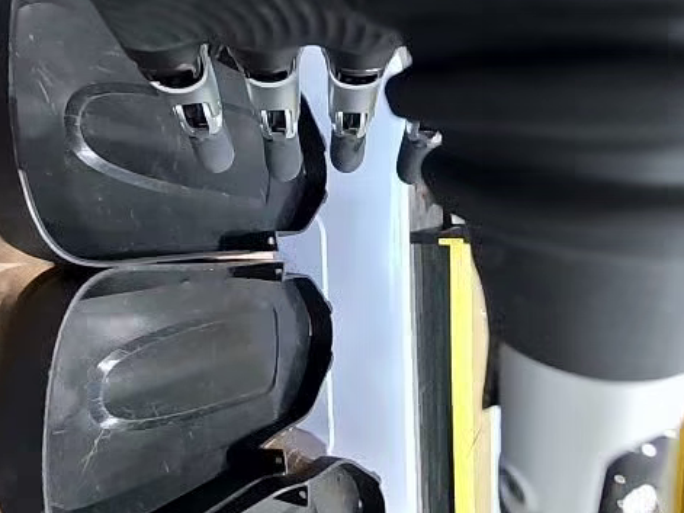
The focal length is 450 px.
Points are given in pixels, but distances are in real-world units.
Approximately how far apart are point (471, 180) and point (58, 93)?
0.277 meters

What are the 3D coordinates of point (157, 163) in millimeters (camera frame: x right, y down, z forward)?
(-132, -66, 317)

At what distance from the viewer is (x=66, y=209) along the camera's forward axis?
0.258 meters

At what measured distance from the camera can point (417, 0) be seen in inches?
2.26

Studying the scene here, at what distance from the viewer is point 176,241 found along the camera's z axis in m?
0.333

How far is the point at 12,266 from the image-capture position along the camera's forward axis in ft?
0.785

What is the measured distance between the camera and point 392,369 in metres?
0.477

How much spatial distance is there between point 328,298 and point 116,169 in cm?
27.4

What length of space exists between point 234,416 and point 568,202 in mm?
383

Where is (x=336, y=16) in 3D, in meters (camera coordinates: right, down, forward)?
(-0.001, -0.042, 0.081)

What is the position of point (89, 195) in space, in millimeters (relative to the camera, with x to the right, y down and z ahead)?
(-157, -38, 273)

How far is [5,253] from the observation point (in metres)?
0.235

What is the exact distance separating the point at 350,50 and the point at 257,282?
33.0 centimetres

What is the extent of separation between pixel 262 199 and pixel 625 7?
38.8cm

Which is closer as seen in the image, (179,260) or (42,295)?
(42,295)

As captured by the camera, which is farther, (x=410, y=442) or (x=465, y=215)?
(x=410, y=442)

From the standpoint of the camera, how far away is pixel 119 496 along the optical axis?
0.970ft

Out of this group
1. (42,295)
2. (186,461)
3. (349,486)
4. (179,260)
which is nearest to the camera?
(42,295)

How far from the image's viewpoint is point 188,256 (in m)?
0.276

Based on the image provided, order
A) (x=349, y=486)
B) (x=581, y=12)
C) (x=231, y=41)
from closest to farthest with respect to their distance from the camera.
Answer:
(x=581, y=12) < (x=231, y=41) < (x=349, y=486)

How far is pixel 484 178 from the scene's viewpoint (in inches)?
2.41

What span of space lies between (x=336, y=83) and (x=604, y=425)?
0.123 metres

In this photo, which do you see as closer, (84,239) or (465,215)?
(465,215)
